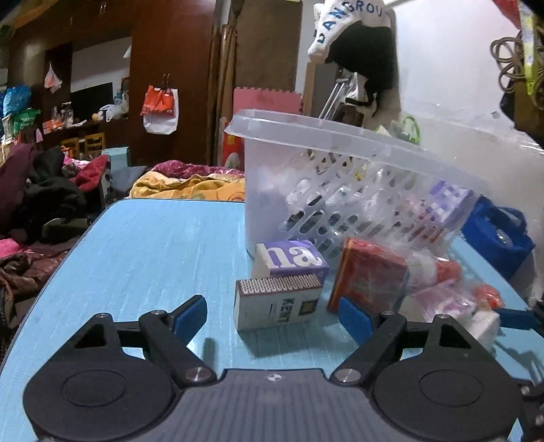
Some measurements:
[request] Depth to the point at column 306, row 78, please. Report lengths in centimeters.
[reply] 238.7
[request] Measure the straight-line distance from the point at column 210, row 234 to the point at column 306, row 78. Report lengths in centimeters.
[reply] 282.4
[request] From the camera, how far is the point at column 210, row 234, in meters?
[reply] 0.270
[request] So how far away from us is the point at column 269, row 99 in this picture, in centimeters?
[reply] 240.6
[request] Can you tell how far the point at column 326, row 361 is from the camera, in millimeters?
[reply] 156
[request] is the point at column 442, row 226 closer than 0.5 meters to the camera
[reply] yep
